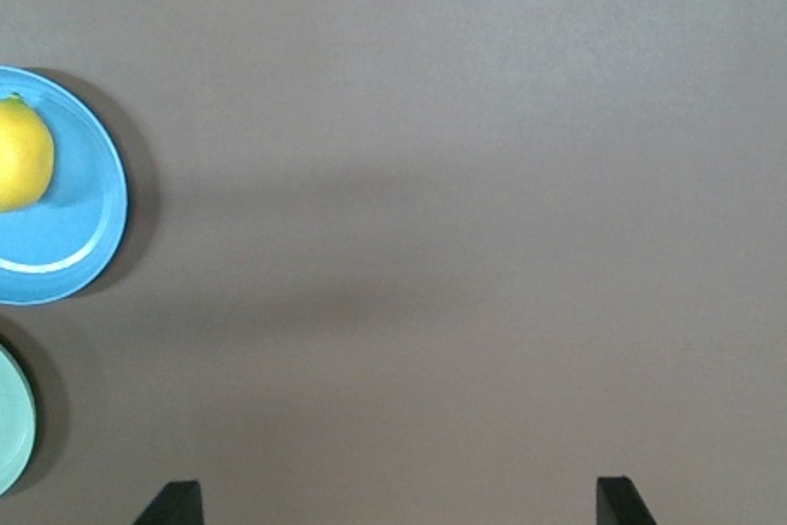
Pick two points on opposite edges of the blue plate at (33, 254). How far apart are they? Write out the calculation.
Physical span: about 19.7 cm
Edge pixels: (8, 68), (8, 303)
Apparent span = 303 - 68 = 235 px
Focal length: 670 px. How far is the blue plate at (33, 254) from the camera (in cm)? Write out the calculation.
Distance = focal length * physical span / apparent span = 670 * 19.7 / 235 = 56.2 cm
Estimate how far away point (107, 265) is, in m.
0.582
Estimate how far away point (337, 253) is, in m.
0.580
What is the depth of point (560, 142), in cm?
56.0
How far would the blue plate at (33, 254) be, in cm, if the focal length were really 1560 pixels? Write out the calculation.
Distance = focal length * physical span / apparent span = 1560 * 19.7 / 235 = 130.8 cm
